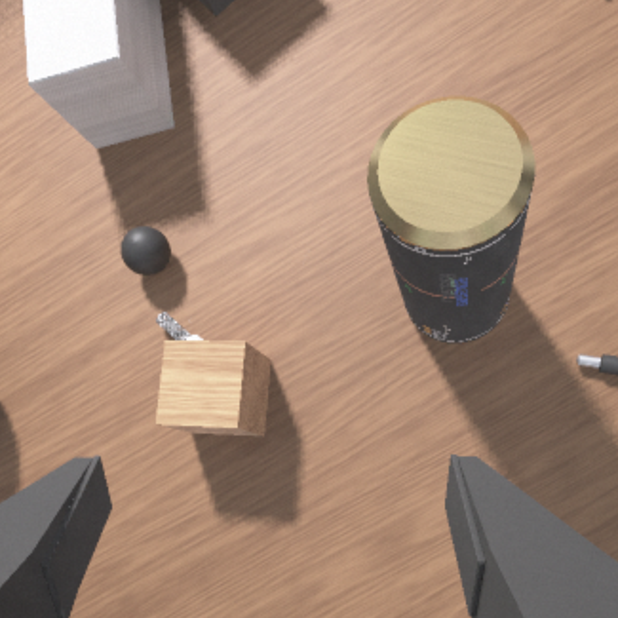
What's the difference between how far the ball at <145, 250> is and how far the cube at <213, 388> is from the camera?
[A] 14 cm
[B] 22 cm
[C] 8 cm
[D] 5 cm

D

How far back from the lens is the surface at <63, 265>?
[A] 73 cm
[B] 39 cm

B

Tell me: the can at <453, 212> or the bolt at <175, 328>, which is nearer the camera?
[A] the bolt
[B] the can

B

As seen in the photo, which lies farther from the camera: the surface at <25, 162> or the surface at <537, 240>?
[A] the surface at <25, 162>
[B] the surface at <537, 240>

A

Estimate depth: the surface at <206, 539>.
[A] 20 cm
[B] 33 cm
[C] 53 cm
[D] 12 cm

B

